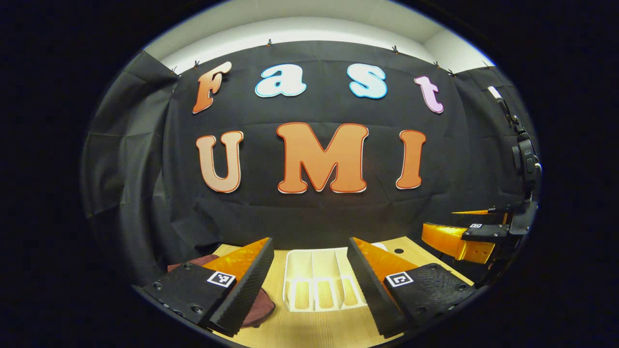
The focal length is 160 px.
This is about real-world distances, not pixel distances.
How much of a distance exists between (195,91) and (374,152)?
1026 millimetres

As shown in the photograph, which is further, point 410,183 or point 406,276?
point 410,183

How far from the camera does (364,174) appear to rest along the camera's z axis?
638 millimetres

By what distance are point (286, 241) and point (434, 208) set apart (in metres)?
0.905

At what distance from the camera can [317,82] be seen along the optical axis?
584mm

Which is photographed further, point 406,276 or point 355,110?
point 355,110

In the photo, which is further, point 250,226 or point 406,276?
point 250,226

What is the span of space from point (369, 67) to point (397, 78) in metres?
0.170

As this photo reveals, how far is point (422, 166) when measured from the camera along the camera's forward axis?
63.8cm

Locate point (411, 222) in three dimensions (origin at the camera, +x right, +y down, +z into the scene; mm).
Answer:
(584, 299, 714)

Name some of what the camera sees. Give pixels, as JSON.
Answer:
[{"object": "white slotted bookshelf", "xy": [313, 264]}, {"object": "dark red schoolbag", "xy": [258, 309]}, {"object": "stand", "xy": [524, 160]}, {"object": "wooden table", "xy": [309, 328]}]

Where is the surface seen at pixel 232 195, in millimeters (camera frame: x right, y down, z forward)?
(-357, 98, 649)

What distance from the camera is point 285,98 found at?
59.6cm

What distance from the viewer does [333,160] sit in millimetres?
625

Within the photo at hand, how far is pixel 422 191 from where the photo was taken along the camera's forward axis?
661 millimetres

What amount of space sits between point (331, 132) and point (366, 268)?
0.600 metres

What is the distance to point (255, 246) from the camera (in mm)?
130

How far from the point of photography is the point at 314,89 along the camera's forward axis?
0.589 meters
